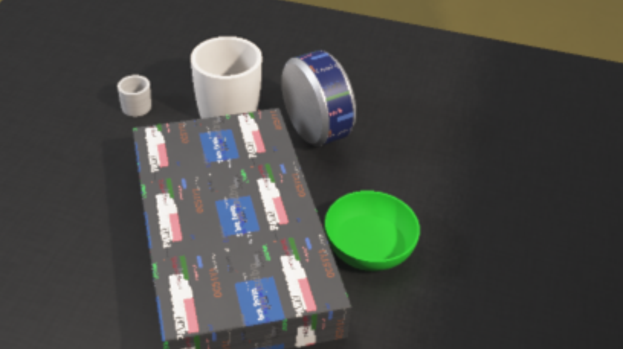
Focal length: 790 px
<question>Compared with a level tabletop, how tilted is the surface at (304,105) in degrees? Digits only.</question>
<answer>90</answer>
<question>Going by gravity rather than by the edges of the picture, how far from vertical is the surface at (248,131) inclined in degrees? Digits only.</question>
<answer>90</answer>
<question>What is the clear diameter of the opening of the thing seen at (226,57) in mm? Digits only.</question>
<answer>59</answer>
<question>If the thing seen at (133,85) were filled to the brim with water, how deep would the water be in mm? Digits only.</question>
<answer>24</answer>
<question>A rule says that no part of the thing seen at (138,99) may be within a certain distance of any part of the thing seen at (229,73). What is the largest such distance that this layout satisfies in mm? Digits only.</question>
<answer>45</answer>
